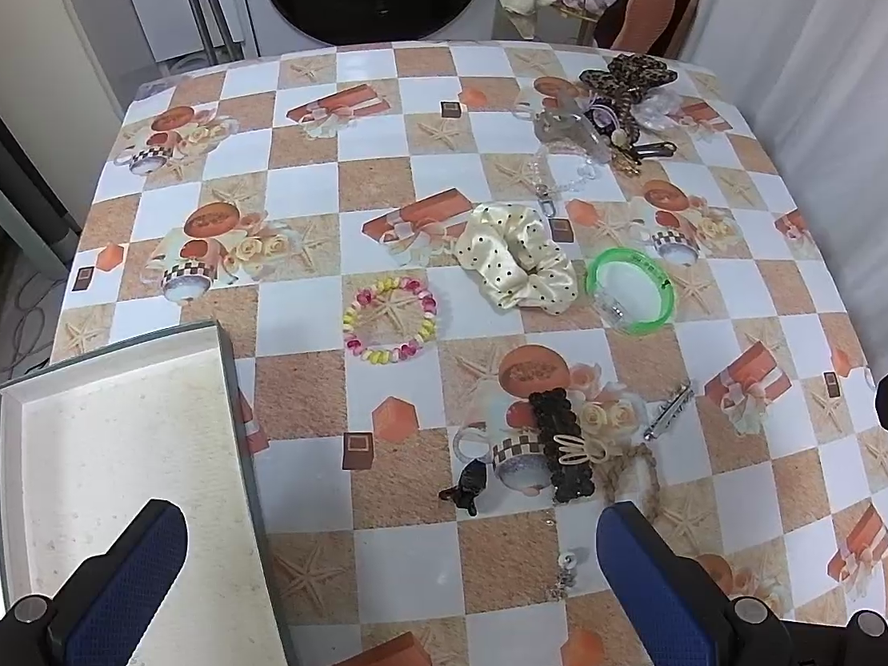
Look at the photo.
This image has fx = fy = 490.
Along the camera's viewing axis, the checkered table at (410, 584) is 29.1 centimetres out.
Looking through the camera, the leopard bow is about 44.6 centimetres away.
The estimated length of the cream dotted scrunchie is 10.1 centimetres.
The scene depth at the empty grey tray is 32.9 centimetres.
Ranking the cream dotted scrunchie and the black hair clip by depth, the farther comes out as the cream dotted scrunchie.
